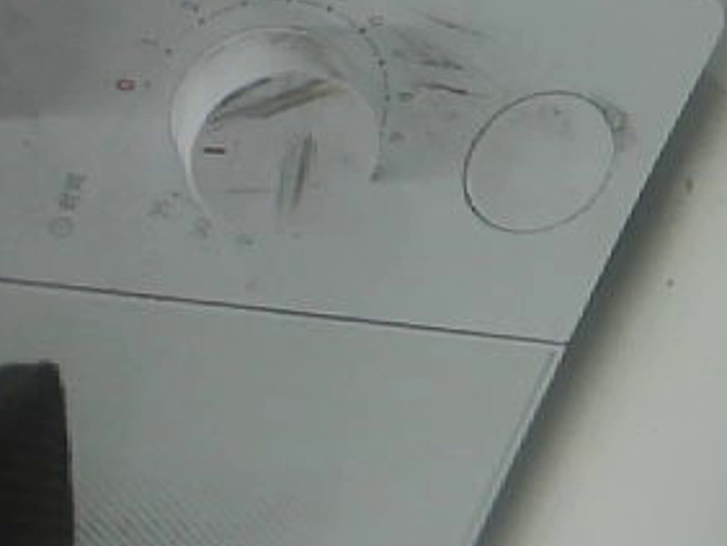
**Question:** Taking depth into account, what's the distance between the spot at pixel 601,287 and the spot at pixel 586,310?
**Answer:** Just about 0.008 m.

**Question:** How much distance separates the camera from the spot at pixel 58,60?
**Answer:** That's 0.234 m.

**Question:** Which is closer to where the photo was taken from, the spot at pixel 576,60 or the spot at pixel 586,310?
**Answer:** The spot at pixel 576,60 is nearer.

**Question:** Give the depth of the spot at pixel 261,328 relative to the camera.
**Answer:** Roughly 0.284 m from the viewpoint.

